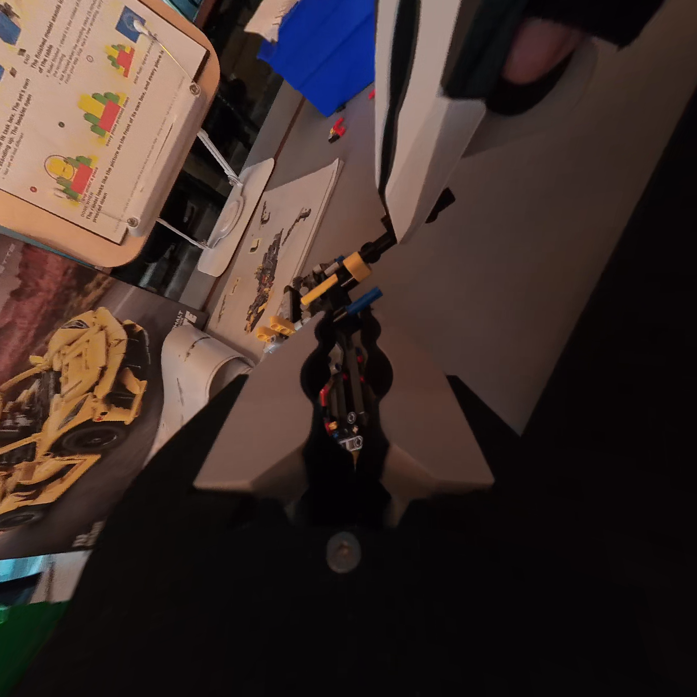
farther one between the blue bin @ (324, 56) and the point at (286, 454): the blue bin @ (324, 56)
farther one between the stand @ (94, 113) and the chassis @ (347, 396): the stand
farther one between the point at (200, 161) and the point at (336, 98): the point at (200, 161)
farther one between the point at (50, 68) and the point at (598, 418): the point at (50, 68)
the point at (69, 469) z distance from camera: 392 mm
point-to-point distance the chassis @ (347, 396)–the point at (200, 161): 2104 mm
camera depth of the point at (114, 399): 411 mm
